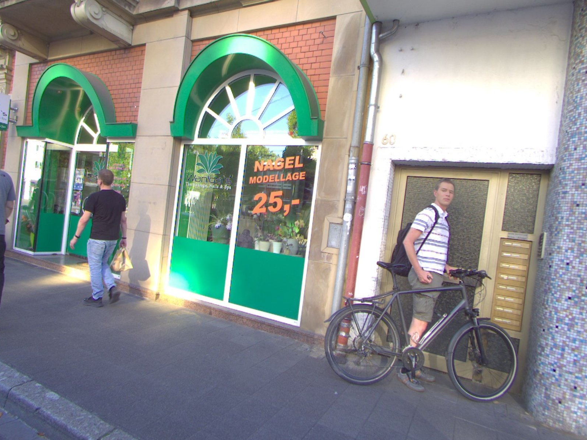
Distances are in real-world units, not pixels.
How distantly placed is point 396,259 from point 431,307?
0.58 m

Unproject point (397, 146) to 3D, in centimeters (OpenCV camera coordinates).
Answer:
(117, -80, 418)

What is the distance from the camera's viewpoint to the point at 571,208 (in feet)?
10.3

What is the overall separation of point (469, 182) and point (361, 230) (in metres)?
1.24

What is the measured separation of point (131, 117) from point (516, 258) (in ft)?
18.8

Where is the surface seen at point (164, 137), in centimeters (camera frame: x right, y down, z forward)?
(-196, -121, 546)

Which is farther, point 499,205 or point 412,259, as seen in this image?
point 499,205

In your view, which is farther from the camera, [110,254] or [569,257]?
[110,254]

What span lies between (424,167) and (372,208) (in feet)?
2.46

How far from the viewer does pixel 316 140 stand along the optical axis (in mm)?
4473

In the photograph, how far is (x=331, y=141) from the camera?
441cm

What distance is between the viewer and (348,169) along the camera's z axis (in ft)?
14.0

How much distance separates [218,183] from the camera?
518 cm

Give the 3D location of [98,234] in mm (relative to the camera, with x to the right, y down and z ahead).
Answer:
(-2504, 178, 4550)

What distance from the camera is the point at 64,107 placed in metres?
7.02

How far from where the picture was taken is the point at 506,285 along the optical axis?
12.6ft

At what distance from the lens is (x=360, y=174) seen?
14.0 ft

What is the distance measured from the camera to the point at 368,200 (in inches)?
167

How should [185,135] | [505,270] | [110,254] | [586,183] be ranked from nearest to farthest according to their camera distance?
[586,183] < [505,270] < [110,254] < [185,135]

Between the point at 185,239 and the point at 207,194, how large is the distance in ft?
3.14

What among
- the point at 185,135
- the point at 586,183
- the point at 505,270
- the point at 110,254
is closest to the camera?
the point at 586,183

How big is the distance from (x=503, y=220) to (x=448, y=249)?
752 millimetres

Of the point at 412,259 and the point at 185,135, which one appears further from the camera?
the point at 185,135
